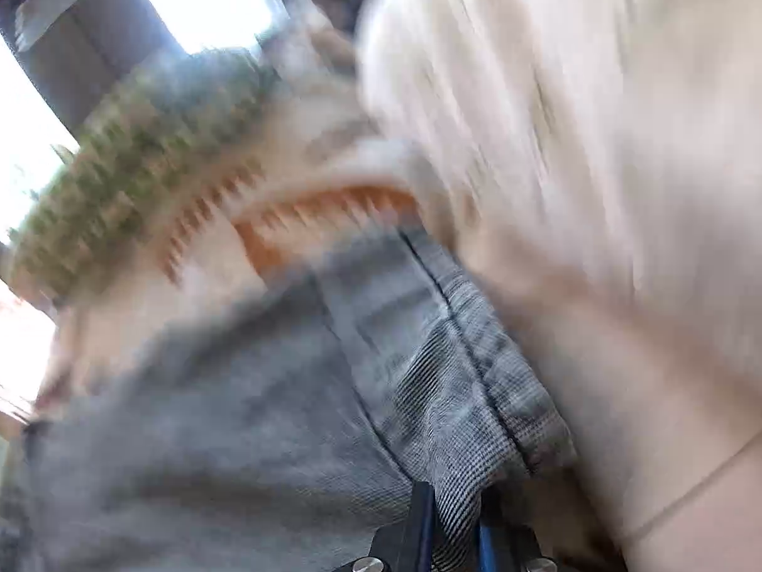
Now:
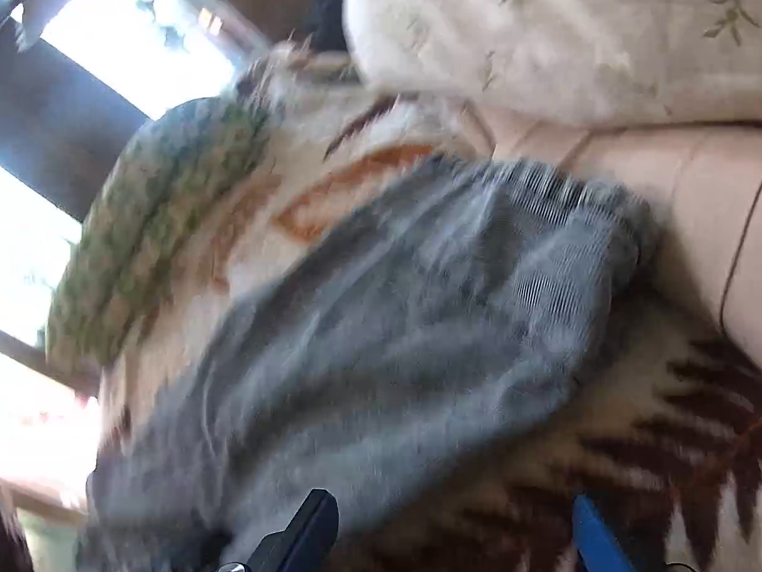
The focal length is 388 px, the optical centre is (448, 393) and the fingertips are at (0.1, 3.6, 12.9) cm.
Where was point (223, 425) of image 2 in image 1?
[135, 456]
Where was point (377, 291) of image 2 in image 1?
[300, 396]
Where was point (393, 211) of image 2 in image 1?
[343, 294]
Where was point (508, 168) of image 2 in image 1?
[463, 296]
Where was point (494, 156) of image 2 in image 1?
[468, 251]
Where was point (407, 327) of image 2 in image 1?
[321, 451]
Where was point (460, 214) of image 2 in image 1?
[402, 335]
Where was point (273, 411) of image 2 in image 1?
[180, 474]
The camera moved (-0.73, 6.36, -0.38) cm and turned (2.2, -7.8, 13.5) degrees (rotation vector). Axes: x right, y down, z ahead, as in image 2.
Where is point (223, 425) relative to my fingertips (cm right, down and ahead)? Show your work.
Same point in image 1: (135, 456)
Lens distortion: too large to triangulate
Estimated depth ≈ 18.3 cm
Right of the camera ≈ -12.1 cm
Down from the camera ≈ 1.7 cm
Offset = (right, down, depth) − fingertips = (-12.1, 1.7, 18.3) − (0.1, 3.6, 12.9) = (-12.2, -1.9, 5.4) cm
Between the fingers? no
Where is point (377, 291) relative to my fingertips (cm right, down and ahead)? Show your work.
Same point in image 1: (300, 396)
Lens distortion: small
With the camera's turn undone = (300, 396) rotated by (-2.2, 7.8, -13.5) degrees = (363, 438)
Disparity in y = 438 − 291 = 147 px
Pixels from centre = 438 − 393 = 45 px
Depth = (focal length × move down − pixels from centre × move ahead) / disparity = (388 × 6.36 − 45 × (-0.38)) / 147 = (2467.68 − (-17.1)) / 147 = 2484.78 / 147 = 16.9 cm
Right of the camera ≈ -3.2 cm
Down from the camera ≈ -4.6 cm
Offset = (right, down, depth) − fingertips = (-3.2, -4.6, 16.9) − (0.1, 3.6, 12.9) = (-3.3, -8.2, 4.0) cm
Between the fingers? no
